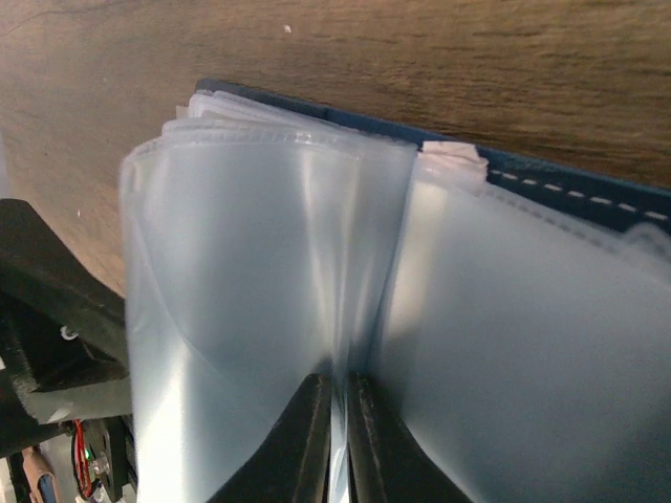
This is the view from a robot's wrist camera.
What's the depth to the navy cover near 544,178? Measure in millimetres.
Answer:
62 millimetres
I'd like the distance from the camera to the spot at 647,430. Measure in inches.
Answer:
2.2 inches
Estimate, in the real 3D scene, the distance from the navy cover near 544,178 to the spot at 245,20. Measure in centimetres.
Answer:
8.9 centimetres
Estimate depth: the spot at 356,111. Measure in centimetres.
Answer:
8.7 centimetres
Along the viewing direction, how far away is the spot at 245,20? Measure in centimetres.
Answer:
10.9 centimetres
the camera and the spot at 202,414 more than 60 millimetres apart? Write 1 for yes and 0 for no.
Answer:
1
